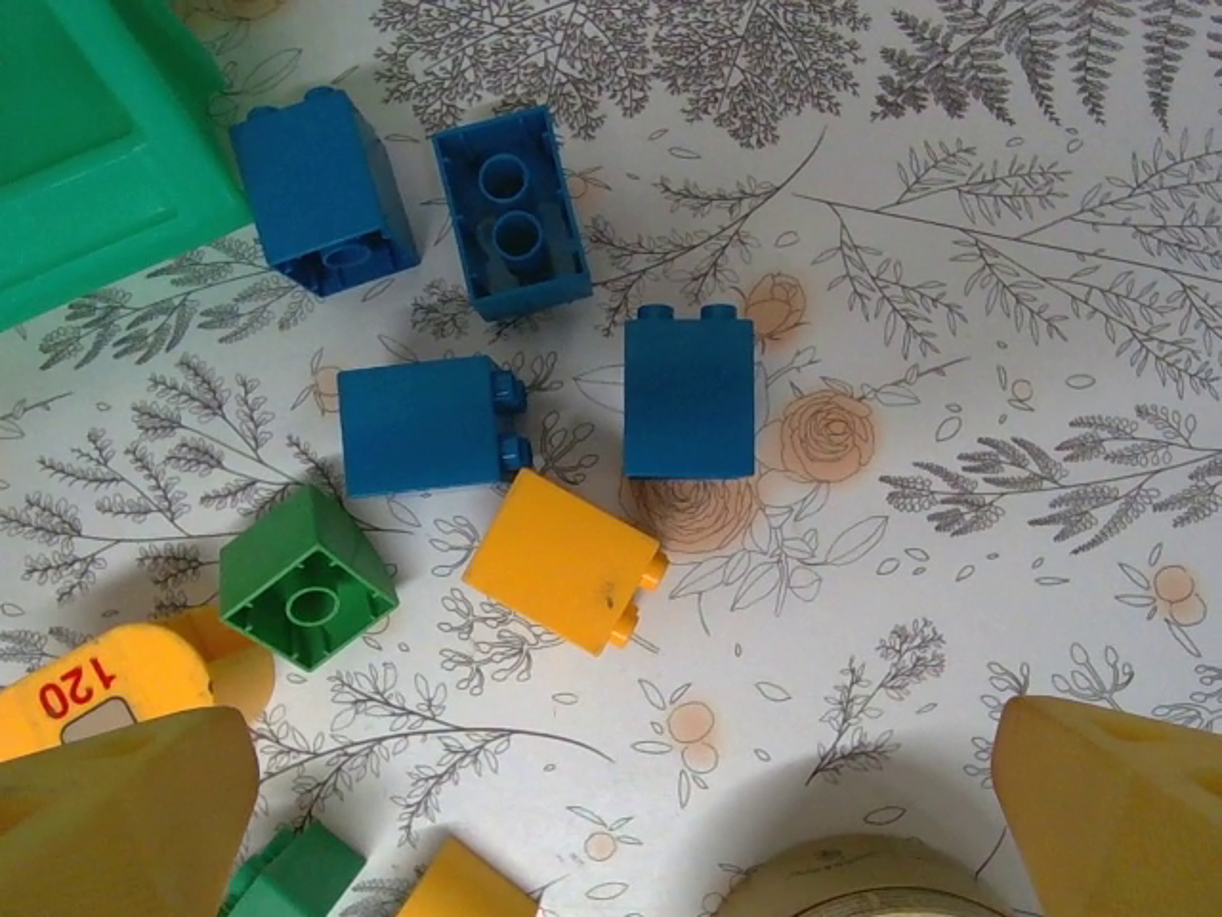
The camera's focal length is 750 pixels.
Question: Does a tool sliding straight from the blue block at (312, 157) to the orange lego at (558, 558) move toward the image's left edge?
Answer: no

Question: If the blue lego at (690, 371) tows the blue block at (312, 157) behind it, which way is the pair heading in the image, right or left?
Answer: right

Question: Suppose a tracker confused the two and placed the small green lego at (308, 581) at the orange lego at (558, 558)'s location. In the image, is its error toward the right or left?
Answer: right

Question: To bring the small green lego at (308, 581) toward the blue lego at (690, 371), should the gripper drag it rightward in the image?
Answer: yes

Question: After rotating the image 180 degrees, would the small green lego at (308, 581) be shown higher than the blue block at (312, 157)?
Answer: yes

